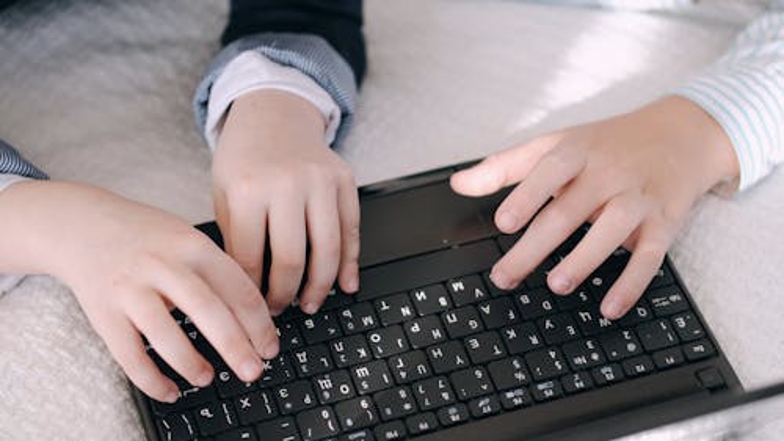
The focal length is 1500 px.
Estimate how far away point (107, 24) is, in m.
0.860
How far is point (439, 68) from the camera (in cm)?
85.2
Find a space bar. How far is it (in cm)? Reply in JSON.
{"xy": [427, 269], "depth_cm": 71.5}
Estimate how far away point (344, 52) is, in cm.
83.9
